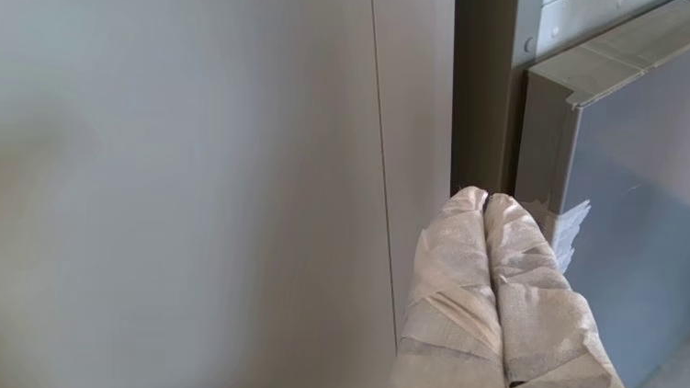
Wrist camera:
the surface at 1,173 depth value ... 26.9 centimetres
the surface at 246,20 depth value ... 29.8 centimetres
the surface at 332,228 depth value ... 40.8 centimetres
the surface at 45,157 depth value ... 27.6 centimetres
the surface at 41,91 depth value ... 26.2 centimetres
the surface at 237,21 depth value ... 29.6 centimetres
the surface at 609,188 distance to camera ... 46.5 centimetres
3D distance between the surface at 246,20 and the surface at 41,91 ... 9.2 centimetres
